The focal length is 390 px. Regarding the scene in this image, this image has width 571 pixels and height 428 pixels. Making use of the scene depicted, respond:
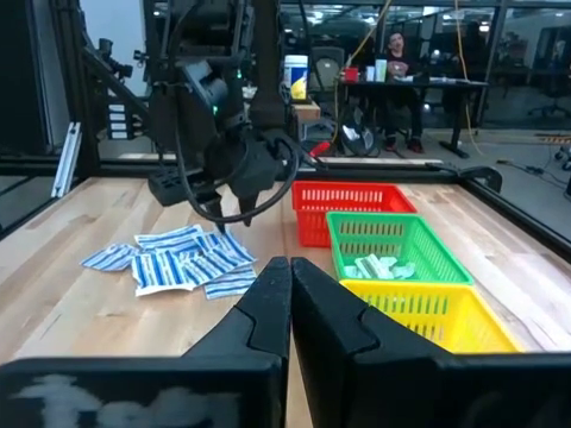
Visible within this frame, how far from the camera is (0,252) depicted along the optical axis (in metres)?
0.453

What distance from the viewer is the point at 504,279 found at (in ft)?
1.489

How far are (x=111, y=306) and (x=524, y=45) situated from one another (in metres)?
5.148

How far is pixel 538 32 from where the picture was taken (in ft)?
13.973

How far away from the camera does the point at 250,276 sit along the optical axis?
43.0 cm

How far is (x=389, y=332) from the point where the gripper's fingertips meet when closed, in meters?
0.044

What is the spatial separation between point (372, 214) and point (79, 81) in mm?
563

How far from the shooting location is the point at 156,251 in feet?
1.509

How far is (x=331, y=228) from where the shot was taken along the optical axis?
437 mm

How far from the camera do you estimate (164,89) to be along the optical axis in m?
0.326

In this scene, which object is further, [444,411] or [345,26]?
[345,26]

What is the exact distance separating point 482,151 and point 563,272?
425.4 cm

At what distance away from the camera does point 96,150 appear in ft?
2.407

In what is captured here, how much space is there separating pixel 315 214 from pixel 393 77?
3.718 metres

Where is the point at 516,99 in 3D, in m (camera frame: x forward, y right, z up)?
(4.465, 2.578, 1.284)

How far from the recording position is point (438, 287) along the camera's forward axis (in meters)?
0.328

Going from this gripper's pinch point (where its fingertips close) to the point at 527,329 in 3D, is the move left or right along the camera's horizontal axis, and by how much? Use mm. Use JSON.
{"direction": "right", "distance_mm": 221}

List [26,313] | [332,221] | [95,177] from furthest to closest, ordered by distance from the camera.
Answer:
[95,177] > [332,221] > [26,313]

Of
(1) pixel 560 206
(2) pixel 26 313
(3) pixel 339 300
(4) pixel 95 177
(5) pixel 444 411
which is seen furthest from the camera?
(1) pixel 560 206

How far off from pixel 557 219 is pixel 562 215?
0.088 metres

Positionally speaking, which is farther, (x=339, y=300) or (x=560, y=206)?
(x=560, y=206)

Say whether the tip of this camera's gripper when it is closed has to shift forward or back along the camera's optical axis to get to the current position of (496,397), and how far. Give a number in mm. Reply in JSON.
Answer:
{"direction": "back", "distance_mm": 73}

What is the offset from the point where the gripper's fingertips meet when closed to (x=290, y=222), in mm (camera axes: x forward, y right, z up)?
(468, 3, 5)

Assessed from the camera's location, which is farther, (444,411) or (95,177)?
(95,177)

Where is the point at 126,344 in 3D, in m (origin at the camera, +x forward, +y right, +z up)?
(0.325, -0.137, -0.112)

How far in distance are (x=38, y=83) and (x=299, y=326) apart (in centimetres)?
415.0

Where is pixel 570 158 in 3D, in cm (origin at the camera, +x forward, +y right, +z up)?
(368.3, 259.8, 50.6)
